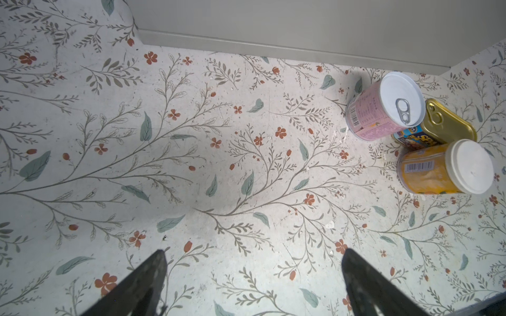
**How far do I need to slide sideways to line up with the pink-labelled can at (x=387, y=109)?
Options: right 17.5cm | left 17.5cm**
right 17.5cm

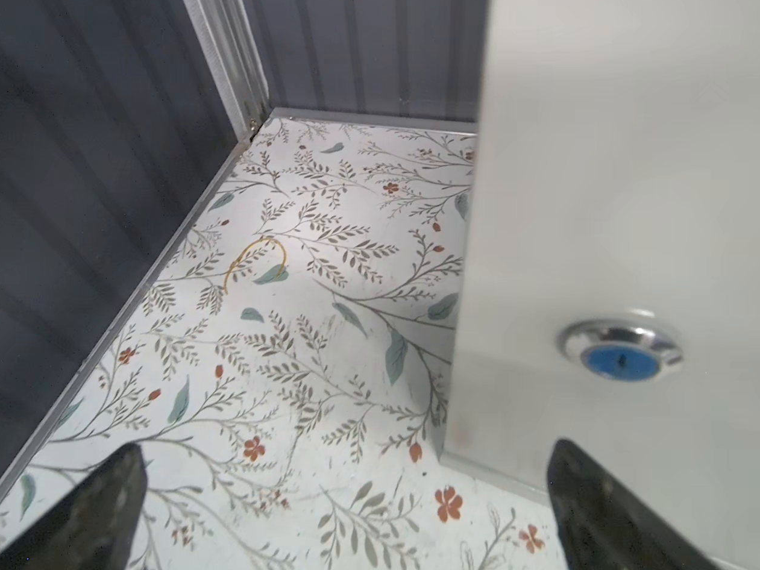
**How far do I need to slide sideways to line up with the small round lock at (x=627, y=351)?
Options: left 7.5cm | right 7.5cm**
right 7.5cm

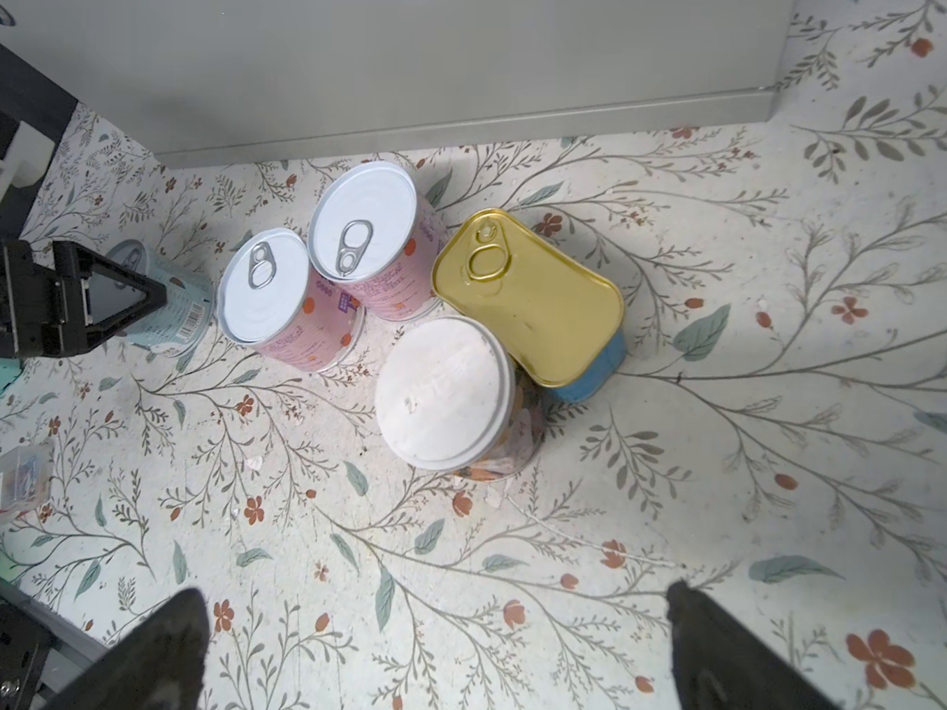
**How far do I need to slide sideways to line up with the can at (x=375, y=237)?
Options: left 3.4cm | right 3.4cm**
left 3.4cm

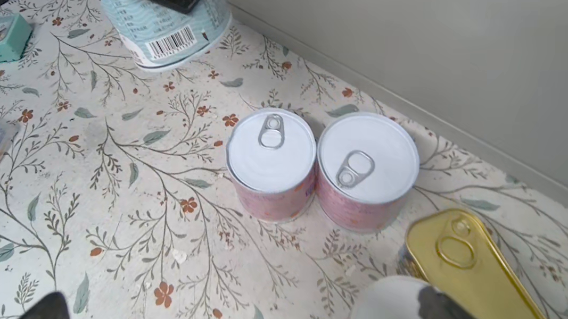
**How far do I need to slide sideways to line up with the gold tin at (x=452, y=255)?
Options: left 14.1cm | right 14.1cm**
right 14.1cm

